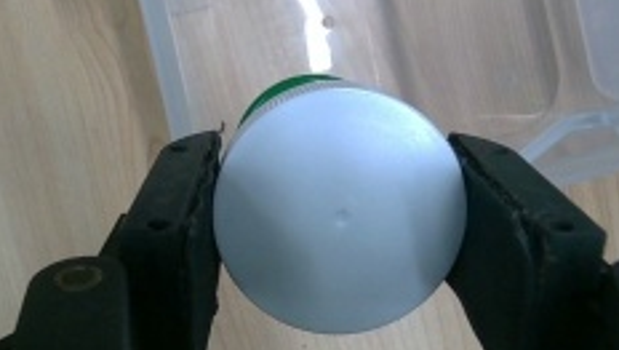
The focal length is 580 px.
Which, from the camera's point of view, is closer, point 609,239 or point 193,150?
point 193,150

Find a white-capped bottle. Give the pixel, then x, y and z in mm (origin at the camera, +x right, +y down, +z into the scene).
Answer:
[337, 223], at (4, 7, 88)

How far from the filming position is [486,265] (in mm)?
85

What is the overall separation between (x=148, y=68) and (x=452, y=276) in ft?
0.65

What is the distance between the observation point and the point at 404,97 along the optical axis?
276 mm

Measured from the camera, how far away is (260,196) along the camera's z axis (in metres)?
0.09

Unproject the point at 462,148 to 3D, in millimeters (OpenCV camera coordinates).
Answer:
(25, -5, 98)

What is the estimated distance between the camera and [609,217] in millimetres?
295

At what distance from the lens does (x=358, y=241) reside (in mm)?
89

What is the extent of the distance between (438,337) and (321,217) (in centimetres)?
21.8

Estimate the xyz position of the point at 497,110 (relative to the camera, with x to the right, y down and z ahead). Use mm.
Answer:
(91, -31, 283)

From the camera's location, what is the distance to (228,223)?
89 mm

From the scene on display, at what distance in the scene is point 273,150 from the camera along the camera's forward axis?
0.285ft

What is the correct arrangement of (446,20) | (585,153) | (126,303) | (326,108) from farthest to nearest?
1. (446,20)
2. (585,153)
3. (326,108)
4. (126,303)

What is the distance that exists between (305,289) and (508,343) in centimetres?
2.9

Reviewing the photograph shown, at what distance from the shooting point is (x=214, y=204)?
89mm

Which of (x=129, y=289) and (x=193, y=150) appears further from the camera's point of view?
(x=193, y=150)

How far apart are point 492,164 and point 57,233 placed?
8.63 inches
